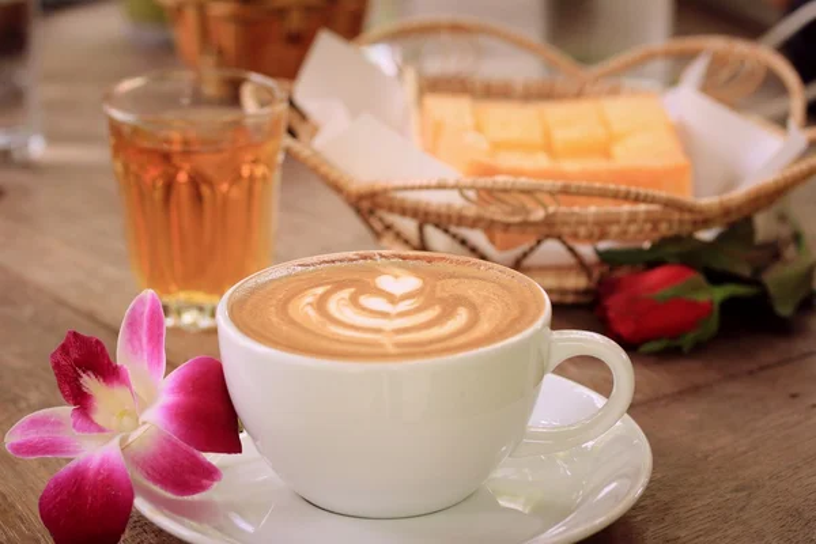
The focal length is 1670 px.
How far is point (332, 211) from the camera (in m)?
0.823
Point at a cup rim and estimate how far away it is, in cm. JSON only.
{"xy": [376, 365], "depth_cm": 45.1}
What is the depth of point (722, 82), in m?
0.897
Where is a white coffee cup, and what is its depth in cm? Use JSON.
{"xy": [408, 415], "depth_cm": 45.7}
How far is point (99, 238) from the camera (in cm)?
78.3
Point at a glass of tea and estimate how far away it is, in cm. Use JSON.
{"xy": [197, 181], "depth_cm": 66.9}
